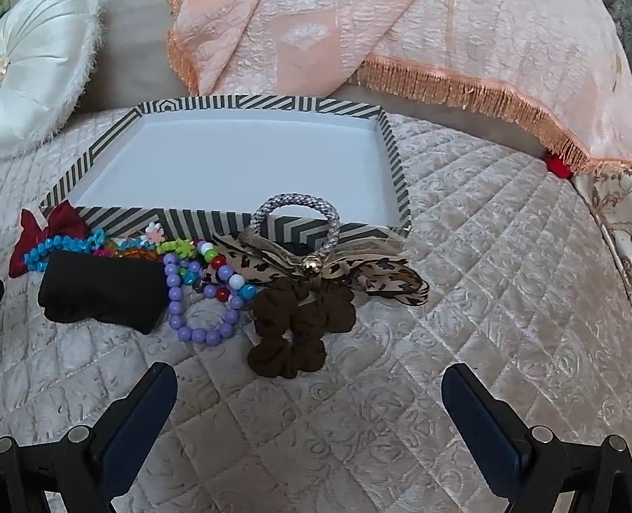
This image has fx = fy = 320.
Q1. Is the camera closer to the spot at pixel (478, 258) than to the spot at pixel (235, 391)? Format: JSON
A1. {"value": false}

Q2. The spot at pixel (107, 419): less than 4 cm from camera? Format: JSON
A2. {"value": false}

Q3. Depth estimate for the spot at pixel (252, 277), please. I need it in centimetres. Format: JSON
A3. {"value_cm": 19.1}

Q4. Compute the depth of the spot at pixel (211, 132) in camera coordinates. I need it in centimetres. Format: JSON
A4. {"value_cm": 35.7}

